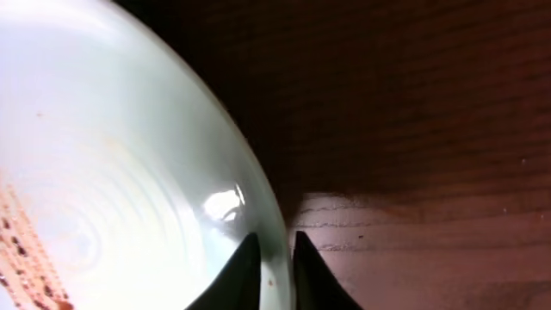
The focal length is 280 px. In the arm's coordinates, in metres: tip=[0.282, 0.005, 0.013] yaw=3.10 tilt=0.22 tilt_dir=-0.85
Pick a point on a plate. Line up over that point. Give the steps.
Plate: at (136, 196)
Where the gripper would land: (273, 252)
Gap right in the picture ≈ -0.055 m
Gap up in the picture ≈ 0.014 m
Picture right, in the arm's axes = (cos(yaw), sin(yaw)) = (cos(3.10), sin(3.10)) = (-0.999, 0.042)
Picture up, in the arm's axes = (-sin(yaw), cos(yaw)) = (-0.042, -0.999)
Move = gap right · picture right + gap up · picture up = -0.055 · (-0.999, 0.042) + 0.014 · (-0.042, -0.999) = (0.054, -0.016) m
Target = tip + move = (0.282, 0.005) + (0.054, -0.016) = (0.336, -0.011) m
Distance to move = √(0.054² + (-0.016)²) = 0.056 m
Lined up already (within 0.02 m)? 0.056 ≥ 0.02, so no
